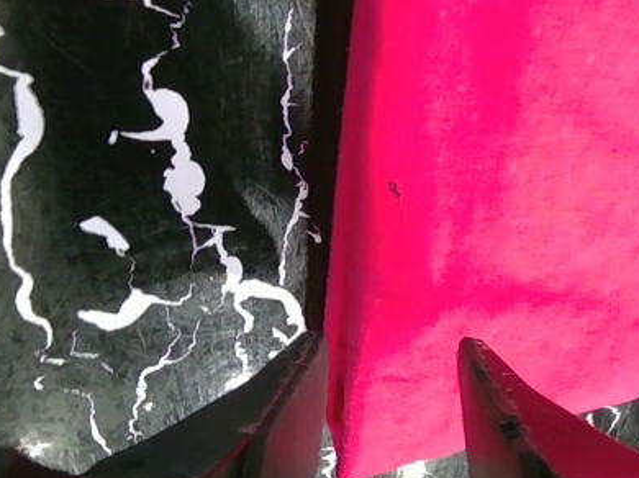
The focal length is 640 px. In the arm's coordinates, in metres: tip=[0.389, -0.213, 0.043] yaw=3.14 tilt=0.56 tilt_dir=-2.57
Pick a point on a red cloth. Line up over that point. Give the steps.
Red cloth: pixel (629, 148)
Going straight down, the gripper lands at: (379, 333)
Offset right in the picture: about 0.076 m
Offset up in the picture: about 0.032 m
Picture right, in the arm's axes = (cos(yaw), sin(yaw)) = (cos(3.14), sin(3.14)) = (-1.000, 0.002)
Picture up, in the arm's axes = (-sin(yaw), cos(yaw)) = (-0.002, -1.000)
Move = offset right * picture right + offset up * picture up = 0.076 * (-1.000, 0.002) + 0.032 * (-0.002, -1.000) = (-0.076, -0.032) m
Target = tip + move = (0.389, -0.213) + (-0.076, -0.032) = (0.313, -0.245) m
Distance to move = sqrt((-0.076)^2 + (-0.032)^2) = 0.082 m
Already lined up (within 0.02 m)? 0.082 >= 0.02, so no
